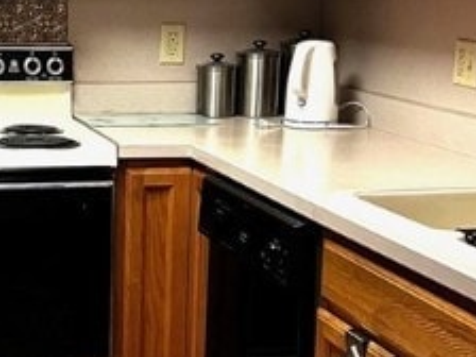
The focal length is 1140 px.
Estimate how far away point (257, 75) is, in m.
3.479
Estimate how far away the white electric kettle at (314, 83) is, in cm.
327.5
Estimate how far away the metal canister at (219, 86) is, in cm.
347.1
